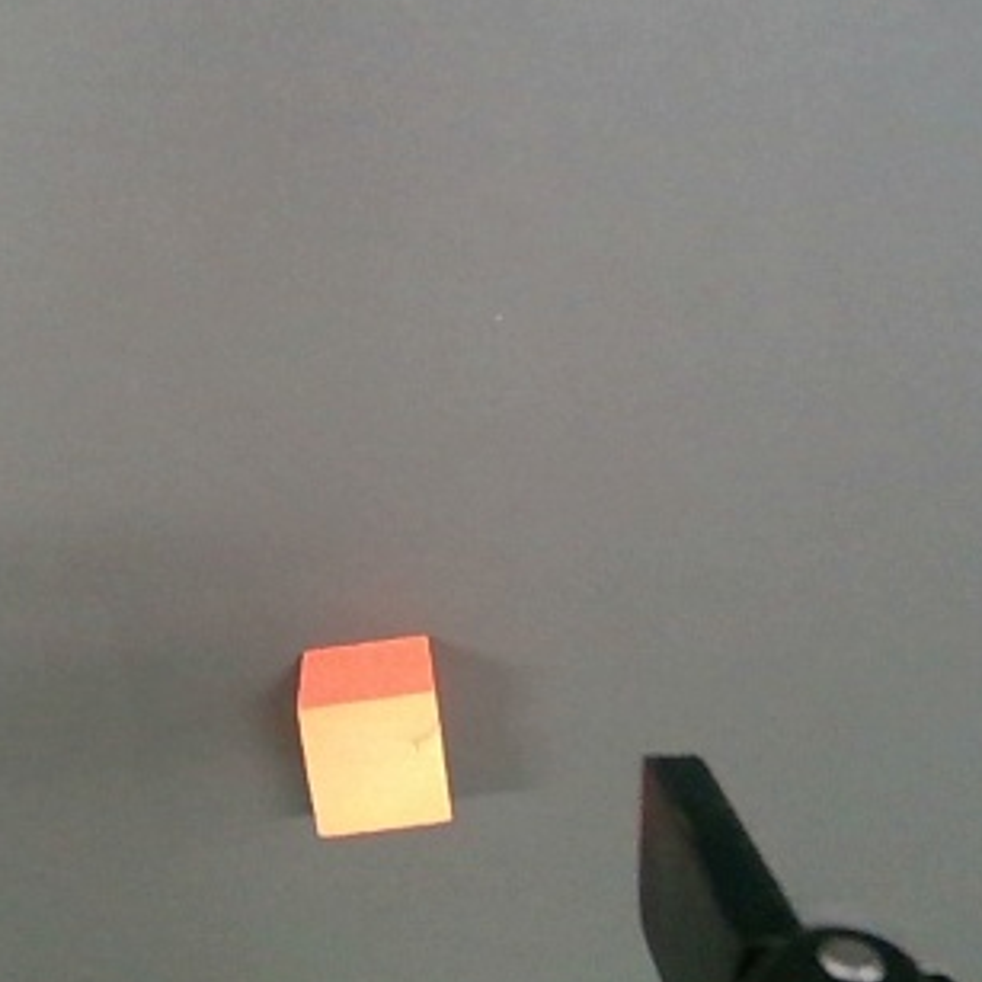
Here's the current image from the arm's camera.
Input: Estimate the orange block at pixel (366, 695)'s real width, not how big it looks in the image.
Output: Approx. 60 millimetres.
